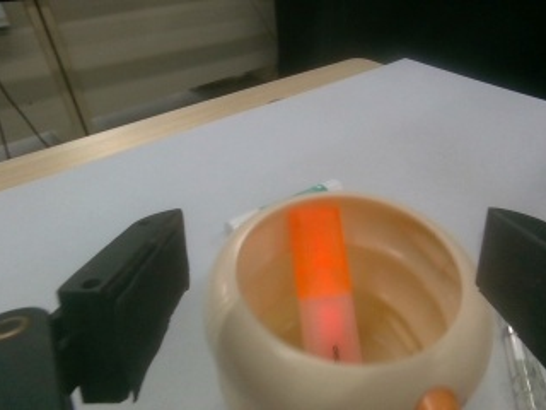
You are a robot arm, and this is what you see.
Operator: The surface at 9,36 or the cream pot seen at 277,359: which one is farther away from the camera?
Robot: surface at 9,36
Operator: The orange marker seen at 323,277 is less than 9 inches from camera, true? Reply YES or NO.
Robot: YES.
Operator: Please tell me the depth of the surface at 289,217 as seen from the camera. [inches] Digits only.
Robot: 6.2
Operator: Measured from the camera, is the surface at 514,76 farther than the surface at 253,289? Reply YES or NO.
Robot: YES.
